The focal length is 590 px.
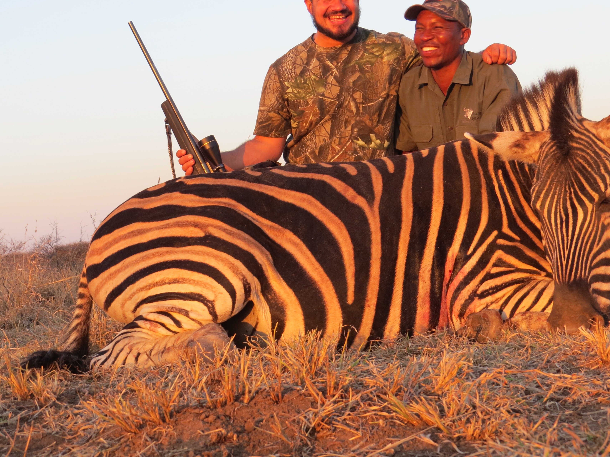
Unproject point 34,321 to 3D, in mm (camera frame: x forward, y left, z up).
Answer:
(5177, 2390, -818)

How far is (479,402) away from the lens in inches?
80.3

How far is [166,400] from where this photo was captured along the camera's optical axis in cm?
213

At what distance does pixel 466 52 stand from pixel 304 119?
1.69 metres

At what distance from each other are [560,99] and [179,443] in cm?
265

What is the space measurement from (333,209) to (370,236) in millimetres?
273

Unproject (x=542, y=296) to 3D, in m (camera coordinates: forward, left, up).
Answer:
(3.34, -1.33, -0.38)

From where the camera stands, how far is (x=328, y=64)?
6.04 meters

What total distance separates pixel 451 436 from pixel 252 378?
0.83m

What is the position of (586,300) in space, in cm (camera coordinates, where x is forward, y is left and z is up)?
(302, -142, -37)

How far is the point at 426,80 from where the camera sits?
5.61 meters

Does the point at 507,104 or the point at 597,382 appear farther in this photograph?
the point at 507,104

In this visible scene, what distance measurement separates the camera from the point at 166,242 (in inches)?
130

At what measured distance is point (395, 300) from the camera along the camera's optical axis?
137 inches

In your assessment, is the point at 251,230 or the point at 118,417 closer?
the point at 118,417

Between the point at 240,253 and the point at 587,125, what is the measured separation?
2.02 meters

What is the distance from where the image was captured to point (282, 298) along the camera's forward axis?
3.33m

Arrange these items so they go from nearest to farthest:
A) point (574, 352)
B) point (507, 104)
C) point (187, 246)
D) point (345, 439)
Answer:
1. point (345, 439)
2. point (574, 352)
3. point (187, 246)
4. point (507, 104)

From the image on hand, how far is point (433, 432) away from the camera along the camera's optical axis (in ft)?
6.35

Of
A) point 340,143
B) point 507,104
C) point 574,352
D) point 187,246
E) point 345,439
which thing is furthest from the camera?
point 340,143

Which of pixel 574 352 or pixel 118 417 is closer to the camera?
pixel 118 417

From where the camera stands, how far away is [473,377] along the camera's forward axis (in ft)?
7.81

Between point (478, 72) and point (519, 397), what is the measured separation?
3.97 metres
